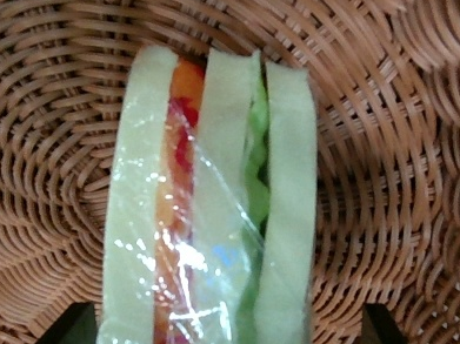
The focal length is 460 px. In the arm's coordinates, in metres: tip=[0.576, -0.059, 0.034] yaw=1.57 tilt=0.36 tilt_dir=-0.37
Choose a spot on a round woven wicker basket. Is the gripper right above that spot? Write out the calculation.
Round woven wicker basket: at (458, 14)
Going straight down, the gripper lands at: (242, 272)
Error right in the picture: about 0.057 m
Error up in the picture: about 0.105 m
Picture right, in the arm's axes = (cos(yaw), sin(yaw)) = (cos(1.57), sin(1.57)) = (0.001, 1.000)
Picture up, in the arm's axes = (-sin(yaw), cos(yaw)) = (-1.000, 0.001)
Move = error right * picture right + error up * picture up = 0.057 * (0.001, 1.000) + 0.105 * (-1.000, 0.001) = (-0.105, 0.057) m
Goal = tip + move = (0.576, -0.059) + (-0.105, 0.057) = (0.471, -0.002) m
Length of the move = sqrt((-0.105)^2 + 0.057^2) = 0.119 m
Lined up (within 0.02 m)? 0.119 >= 0.02, so no
